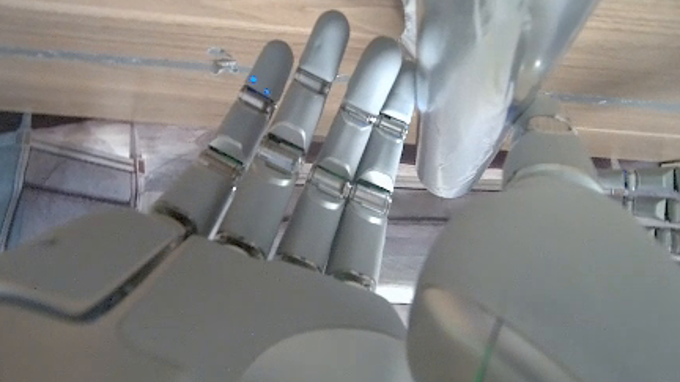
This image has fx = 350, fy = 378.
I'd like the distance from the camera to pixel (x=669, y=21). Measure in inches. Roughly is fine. 7in
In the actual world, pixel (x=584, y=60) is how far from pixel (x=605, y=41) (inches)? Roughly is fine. 1in
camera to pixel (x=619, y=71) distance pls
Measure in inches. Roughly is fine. 9in
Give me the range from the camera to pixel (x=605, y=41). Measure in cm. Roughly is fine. 20cm
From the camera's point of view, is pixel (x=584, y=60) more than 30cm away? no
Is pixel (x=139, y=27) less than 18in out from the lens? yes
